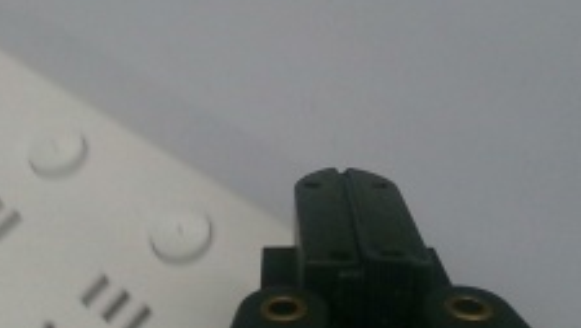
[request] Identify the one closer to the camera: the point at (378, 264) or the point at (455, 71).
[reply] the point at (378, 264)
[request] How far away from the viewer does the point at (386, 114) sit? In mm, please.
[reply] 204 mm
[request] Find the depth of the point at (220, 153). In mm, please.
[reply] 188 mm
